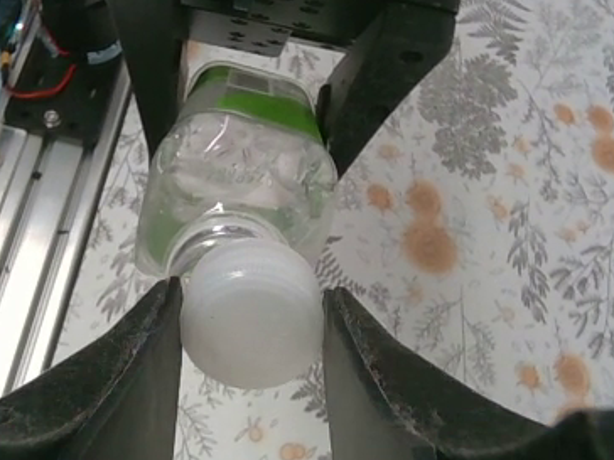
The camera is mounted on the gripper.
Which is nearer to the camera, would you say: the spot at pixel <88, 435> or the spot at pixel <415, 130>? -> The spot at pixel <88, 435>
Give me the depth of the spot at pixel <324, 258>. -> 50.2 centimetres
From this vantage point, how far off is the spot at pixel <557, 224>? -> 57.5 centimetres
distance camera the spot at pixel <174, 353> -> 12.8 centimetres
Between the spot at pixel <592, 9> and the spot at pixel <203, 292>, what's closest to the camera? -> The spot at pixel <203, 292>
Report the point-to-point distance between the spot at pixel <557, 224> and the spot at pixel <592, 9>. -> 28.1 centimetres
